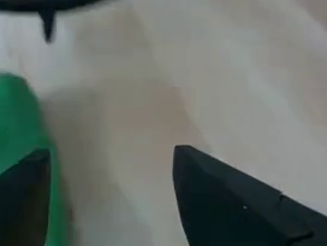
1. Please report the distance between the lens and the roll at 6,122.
It's 18 cm away.
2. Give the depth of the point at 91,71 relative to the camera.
It's 23 cm away.
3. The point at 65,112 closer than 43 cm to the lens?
yes
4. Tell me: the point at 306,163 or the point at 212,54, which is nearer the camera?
Should be the point at 306,163.
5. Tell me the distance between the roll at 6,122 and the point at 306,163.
Approximately 14 cm.
